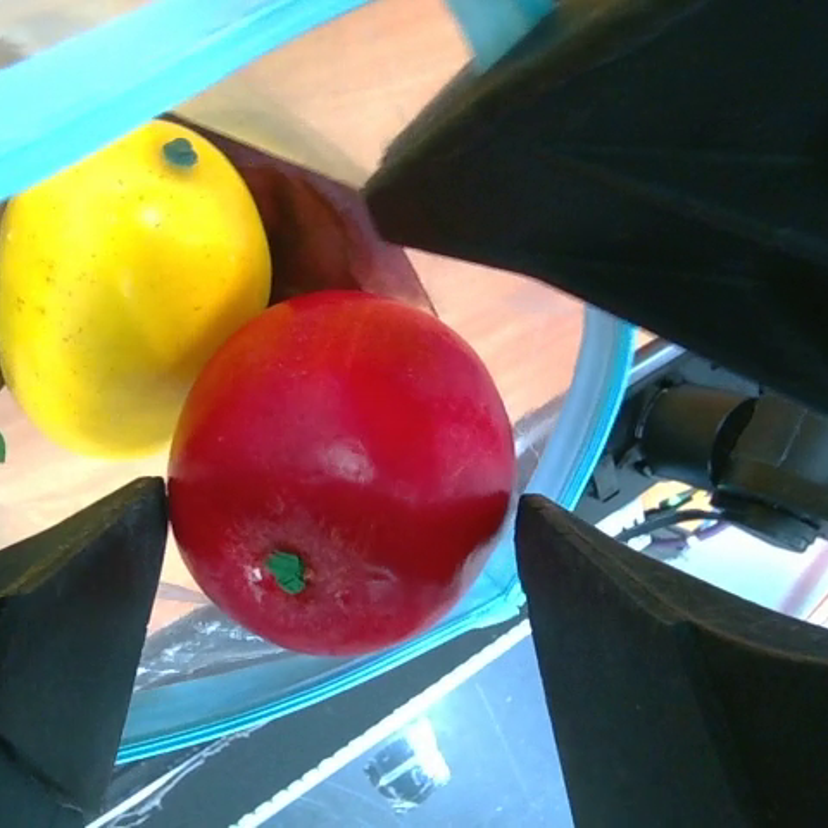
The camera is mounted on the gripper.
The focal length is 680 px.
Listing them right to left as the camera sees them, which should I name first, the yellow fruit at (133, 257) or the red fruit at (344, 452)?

the red fruit

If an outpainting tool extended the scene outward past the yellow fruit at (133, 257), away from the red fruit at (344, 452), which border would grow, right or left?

left

